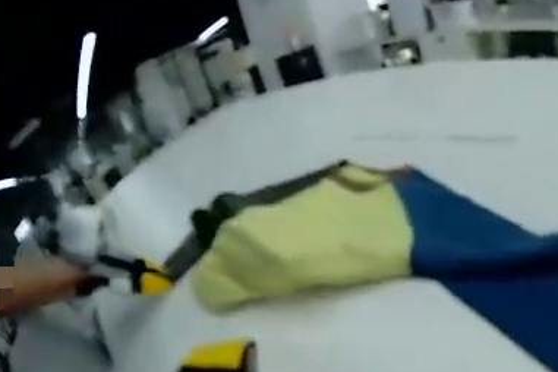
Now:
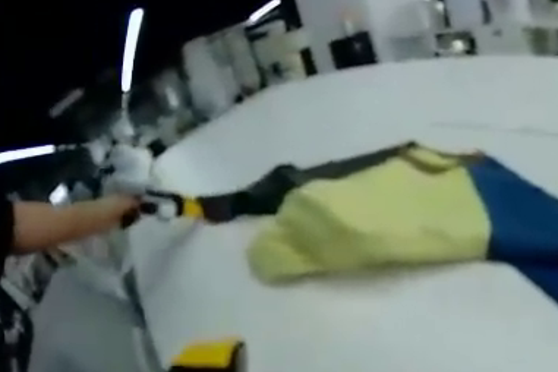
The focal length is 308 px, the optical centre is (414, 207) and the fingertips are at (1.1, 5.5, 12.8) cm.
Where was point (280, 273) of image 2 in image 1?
[223, 301]
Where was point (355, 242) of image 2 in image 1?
[284, 268]
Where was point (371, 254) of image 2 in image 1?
[300, 278]
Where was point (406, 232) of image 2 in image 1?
[329, 255]
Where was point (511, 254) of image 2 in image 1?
[435, 268]
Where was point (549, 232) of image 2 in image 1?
[475, 242]
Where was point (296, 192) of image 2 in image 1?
[228, 223]
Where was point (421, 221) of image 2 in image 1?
[347, 242]
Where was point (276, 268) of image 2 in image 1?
[218, 297]
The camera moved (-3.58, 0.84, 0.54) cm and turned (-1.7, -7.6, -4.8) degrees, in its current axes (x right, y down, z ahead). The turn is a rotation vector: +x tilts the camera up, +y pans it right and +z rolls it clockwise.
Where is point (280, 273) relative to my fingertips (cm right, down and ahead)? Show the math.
Same point in image 1: (223, 301)
Lens distortion: too large to triangulate
Estimated depth ≈ 30.1 cm
Right of the camera ≈ -14.3 cm
Down from the camera ≈ 7.0 cm
From the fingertips = (right, down, depth) - fingertips = (-14.3, 7.0, 30.1) - (1.1, 5.5, 12.8) = (-15.4, 1.5, 17.3) cm
Would the fingertips close on that exact spot? no
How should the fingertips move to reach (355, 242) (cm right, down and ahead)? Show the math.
Same point in image 1: (284, 268)
Lens distortion: too large to triangulate
Estimated depth ≈ 27.4 cm
Right of the camera ≈ -5.4 cm
Down from the camera ≈ 3.2 cm
From the fingertips = (right, down, depth) - fingertips = (-5.4, 3.2, 27.4) - (1.1, 5.5, 12.8) = (-6.5, -2.3, 14.6) cm
Would the fingertips close on that exact spot? no
